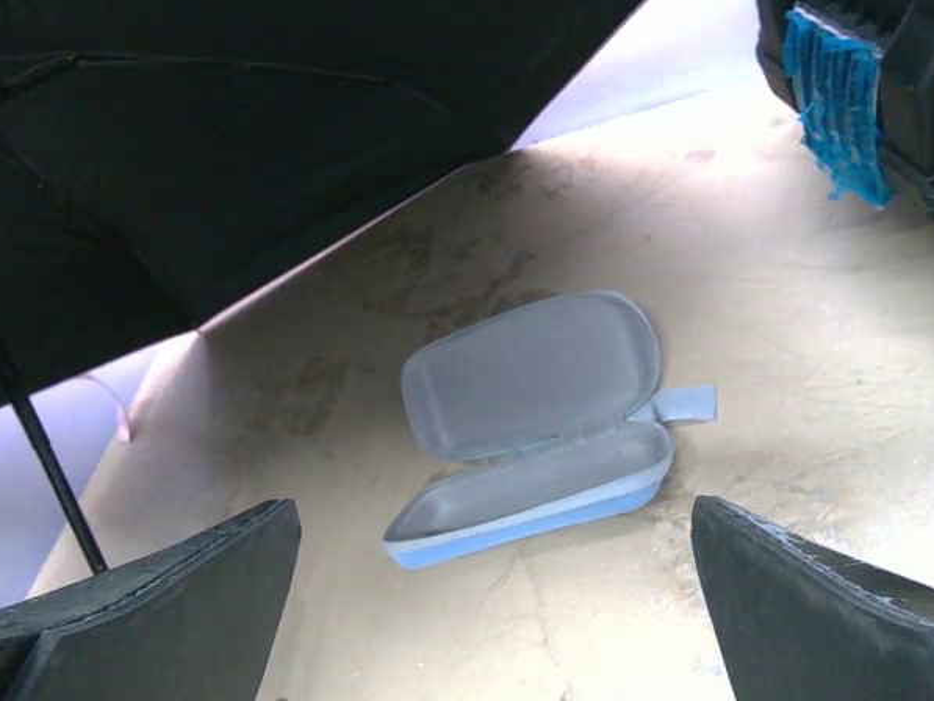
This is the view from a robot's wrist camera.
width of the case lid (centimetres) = 8.9
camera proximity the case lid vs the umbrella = case lid
